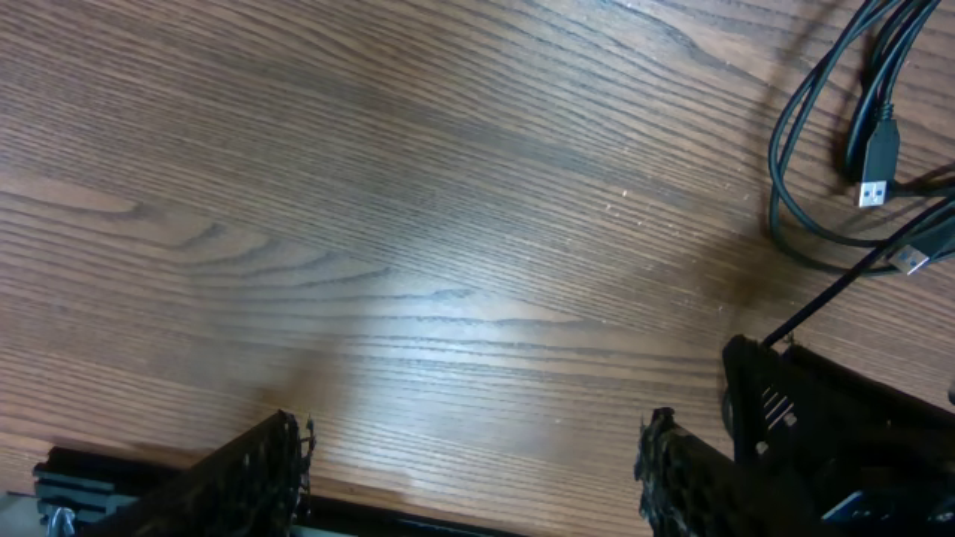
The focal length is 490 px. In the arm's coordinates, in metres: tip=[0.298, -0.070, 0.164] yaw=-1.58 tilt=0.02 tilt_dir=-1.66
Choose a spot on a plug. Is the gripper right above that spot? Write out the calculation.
Plug: at (881, 158)
Where the gripper would land: (471, 185)
Offset right in the picture ≈ 0.194 m
Offset up in the picture ≈ 0.020 m
Picture right, in the arm's axes = (cos(yaw), sin(yaw)) = (cos(-1.58), sin(-1.58)) = (-0.009, -1.000)
Picture up, in the arm's axes = (-sin(yaw), cos(yaw)) = (1.000, -0.009)
Move = offset right · picture right + offset up · picture up = 0.194 · (-0.009, -1.000) + 0.020 · (1.000, -0.009) = (0.018, -0.194) m
Target = tip + move = (0.298, -0.070) + (0.018, -0.194) = (0.316, -0.264) m
Distance to move = √(0.018² + (-0.194)²) = 0.195 m
Lined up (within 0.02 m)? 0.195 ≥ 0.02, so no
